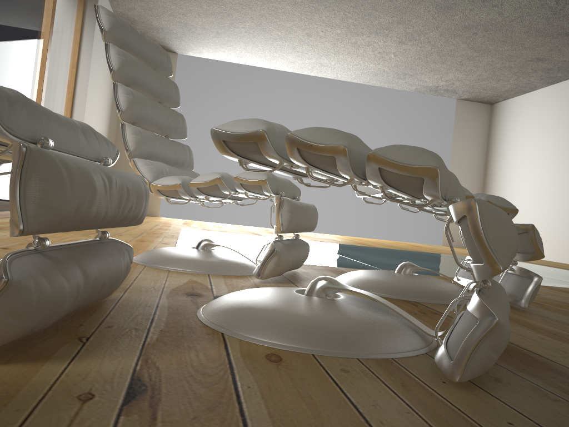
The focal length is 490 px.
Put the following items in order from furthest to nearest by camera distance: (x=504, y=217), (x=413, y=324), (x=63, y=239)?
(x=63, y=239) > (x=413, y=324) > (x=504, y=217)

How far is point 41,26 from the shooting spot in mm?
3943

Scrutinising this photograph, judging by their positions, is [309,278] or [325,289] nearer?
[325,289]

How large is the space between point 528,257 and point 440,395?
1.15 meters

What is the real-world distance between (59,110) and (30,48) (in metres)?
1.02

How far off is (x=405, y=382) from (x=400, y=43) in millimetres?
5750

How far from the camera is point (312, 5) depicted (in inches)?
204

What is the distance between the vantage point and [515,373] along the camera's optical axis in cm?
89

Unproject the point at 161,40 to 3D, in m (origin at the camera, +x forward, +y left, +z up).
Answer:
(6.84, 1.71, 2.19)

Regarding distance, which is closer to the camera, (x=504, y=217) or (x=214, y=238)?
(x=504, y=217)

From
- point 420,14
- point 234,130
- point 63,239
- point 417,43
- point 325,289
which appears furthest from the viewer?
point 417,43

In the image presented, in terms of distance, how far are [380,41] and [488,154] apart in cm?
339

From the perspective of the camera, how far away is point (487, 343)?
29.6 inches

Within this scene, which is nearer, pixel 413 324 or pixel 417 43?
pixel 413 324

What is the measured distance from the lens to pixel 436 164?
0.80 meters

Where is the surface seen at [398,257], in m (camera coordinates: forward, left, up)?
(3.92, -0.91, -0.46)

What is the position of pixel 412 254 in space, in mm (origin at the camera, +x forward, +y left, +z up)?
(4461, -1160, -509)

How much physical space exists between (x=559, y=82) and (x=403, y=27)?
2.78 meters

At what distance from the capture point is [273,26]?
587cm

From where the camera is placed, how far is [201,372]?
72cm

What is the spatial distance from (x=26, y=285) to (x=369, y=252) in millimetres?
3666

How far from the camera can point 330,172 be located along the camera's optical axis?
3.57 feet

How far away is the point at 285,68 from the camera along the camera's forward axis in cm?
752
